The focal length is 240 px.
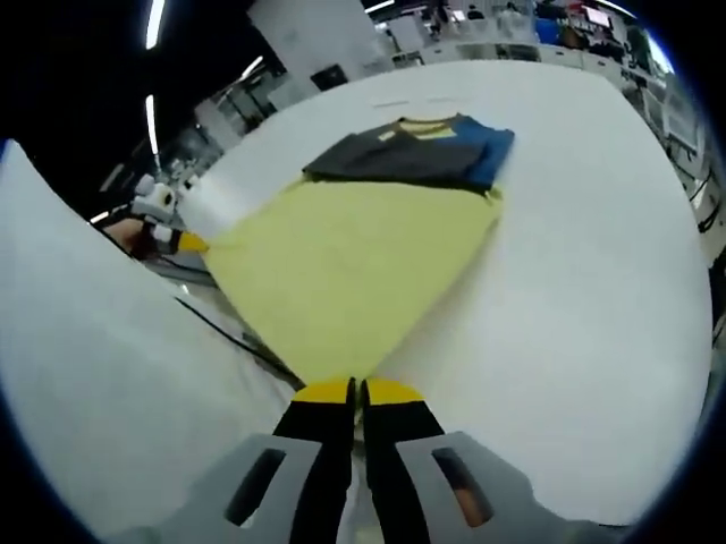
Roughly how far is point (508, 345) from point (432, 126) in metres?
0.369

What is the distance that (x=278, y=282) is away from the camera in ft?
0.753

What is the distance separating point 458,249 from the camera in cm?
19.6

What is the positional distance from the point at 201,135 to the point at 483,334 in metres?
6.985

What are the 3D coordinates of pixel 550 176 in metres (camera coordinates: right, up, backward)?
(0.218, 0.111, -0.193)

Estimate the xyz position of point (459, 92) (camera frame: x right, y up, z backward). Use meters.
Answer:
(0.243, 0.439, -0.423)

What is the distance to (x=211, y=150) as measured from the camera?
482.3cm

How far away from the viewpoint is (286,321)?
191mm

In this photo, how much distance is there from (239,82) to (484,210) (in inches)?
271.92

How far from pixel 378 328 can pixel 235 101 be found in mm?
7031

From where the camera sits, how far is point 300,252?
251 mm

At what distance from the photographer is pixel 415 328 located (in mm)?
178

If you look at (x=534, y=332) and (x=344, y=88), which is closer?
(x=534, y=332)

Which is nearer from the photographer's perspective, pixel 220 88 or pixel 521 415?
pixel 521 415

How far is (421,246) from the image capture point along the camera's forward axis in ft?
0.670

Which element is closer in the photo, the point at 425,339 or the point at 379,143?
the point at 425,339

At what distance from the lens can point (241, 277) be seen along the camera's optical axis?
0.264 metres

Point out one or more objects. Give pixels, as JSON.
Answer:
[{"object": "white table", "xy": [579, 261]}]
